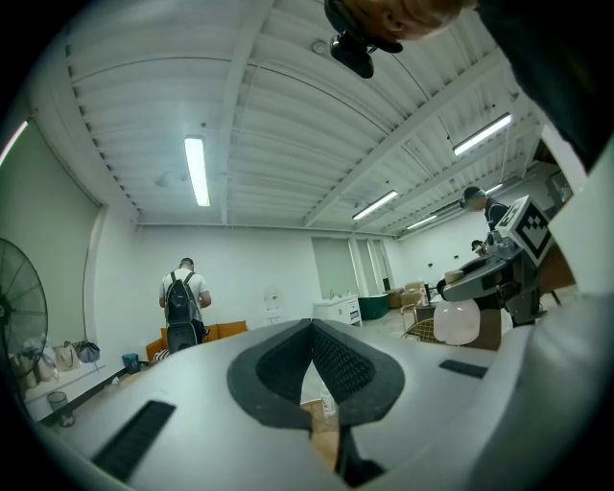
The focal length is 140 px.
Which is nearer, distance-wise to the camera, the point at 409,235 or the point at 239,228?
the point at 239,228

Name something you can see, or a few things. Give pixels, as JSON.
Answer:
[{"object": "held container", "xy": [457, 322]}]

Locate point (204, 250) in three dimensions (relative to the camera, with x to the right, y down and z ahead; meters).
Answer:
(-2.144, 0.072, 2.569)

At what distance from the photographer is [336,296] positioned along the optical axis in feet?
12.212

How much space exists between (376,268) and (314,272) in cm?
259.4

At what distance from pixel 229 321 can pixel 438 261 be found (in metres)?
6.848

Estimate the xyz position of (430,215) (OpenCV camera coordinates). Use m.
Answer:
(4.280, -1.149, 4.290)

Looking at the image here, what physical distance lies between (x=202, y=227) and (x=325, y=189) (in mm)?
2677

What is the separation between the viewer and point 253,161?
174.3cm

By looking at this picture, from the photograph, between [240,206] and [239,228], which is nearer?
[240,206]

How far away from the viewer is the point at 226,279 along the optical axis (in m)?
2.623

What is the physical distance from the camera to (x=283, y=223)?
11.232 ft

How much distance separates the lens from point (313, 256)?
3762 millimetres

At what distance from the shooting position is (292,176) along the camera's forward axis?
2.202m

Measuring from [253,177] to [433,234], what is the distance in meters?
6.245

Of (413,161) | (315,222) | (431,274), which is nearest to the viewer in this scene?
(413,161)

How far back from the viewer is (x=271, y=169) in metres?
1.955

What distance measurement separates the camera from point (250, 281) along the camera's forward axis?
9.319ft
